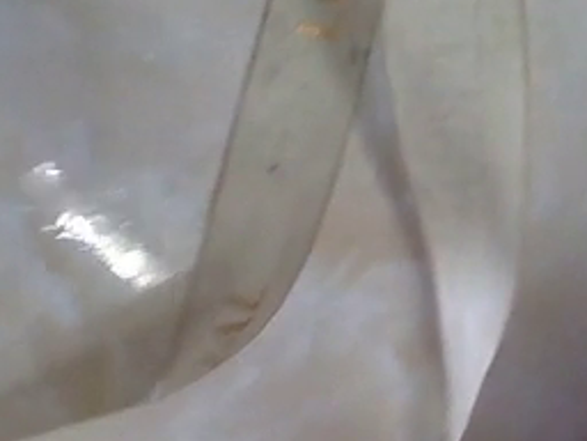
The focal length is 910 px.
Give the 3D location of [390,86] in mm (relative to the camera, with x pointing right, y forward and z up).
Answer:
(20, 200, 28)

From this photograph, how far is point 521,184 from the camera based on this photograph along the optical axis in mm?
224

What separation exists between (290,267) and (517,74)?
66 millimetres

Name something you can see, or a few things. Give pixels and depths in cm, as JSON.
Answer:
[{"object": "ribbon", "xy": [271, 226], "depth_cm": 19.8}]

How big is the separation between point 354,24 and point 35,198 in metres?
0.074

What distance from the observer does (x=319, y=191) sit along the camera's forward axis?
201 millimetres

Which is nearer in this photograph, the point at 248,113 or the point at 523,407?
the point at 248,113

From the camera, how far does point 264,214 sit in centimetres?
19.7

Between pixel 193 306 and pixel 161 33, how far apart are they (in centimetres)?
5.9

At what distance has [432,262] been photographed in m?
0.220

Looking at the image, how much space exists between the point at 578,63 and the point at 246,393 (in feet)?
0.349

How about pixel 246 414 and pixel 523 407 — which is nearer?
pixel 246 414

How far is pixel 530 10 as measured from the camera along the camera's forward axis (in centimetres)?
20.9

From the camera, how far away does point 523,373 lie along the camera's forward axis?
0.805 feet

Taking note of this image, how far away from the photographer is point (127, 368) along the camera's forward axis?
195 mm

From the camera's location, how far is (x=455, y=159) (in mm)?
213

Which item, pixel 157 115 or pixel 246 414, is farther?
pixel 246 414

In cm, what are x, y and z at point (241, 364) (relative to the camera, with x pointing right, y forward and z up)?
(-1.2, 20.7, -3.3)
